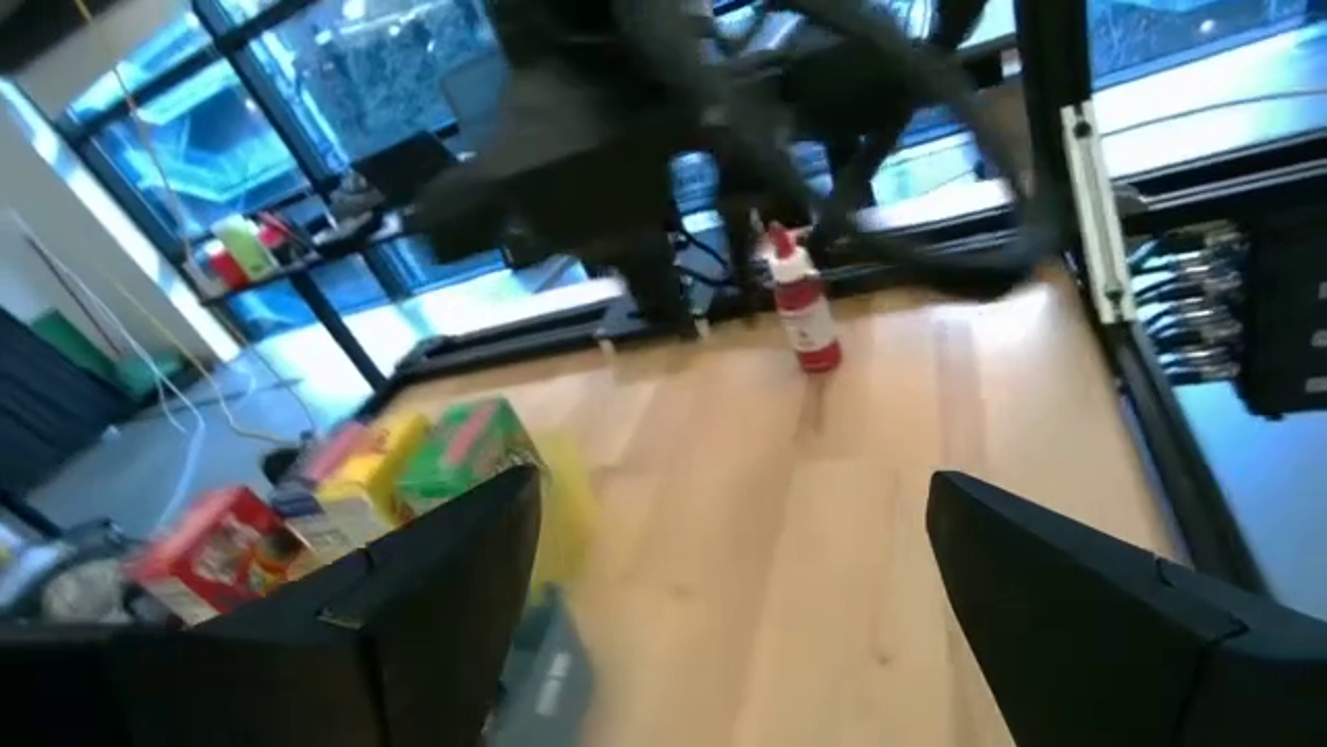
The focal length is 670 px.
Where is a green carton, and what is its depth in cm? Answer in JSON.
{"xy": [477, 445], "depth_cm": 38.5}
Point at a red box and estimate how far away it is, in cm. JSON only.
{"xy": [222, 559], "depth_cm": 44.2}
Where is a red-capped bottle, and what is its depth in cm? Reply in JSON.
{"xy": [799, 289], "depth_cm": 48.6}
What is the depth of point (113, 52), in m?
3.346
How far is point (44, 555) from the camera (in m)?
2.737
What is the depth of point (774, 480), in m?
0.441
